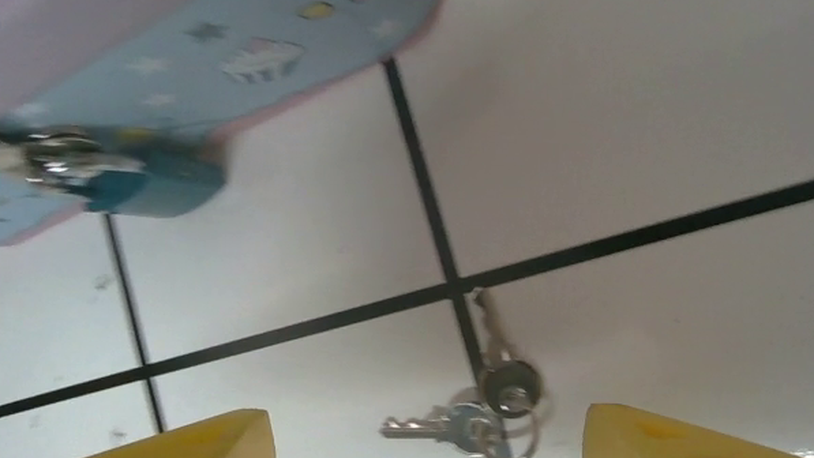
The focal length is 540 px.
Prompt: how much do we shift the wrist sideways to center the fingers on the key at (457, 427)
Response: right: 8 mm

Prompt: To aim at the pastel blue cartoon tin box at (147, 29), where should the TCP go, across and up or down?
Response: left: 44 mm, up: 64 mm

Prompt: Would a 42 mm advance of the TCP along its approach vector fall short of the key at (457, 427)?
Response: no

Prompt: how far forward must the claw go to be level with the pastel blue cartoon tin box
Response: 22 mm

